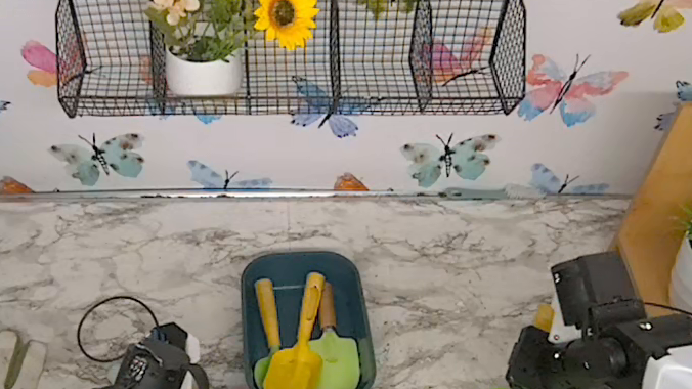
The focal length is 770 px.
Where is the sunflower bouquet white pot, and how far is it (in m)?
(204, 4), 0.879 m
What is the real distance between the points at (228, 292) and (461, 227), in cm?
37.9
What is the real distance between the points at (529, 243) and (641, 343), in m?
0.577
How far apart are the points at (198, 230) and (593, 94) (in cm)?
62.0
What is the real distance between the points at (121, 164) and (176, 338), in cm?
53.4
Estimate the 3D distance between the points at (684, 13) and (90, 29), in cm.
78.1
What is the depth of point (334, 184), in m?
1.269
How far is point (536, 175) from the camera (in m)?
1.242
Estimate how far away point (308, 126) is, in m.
1.175
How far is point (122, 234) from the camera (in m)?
1.195
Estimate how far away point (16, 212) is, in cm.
123.2
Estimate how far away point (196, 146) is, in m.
1.207
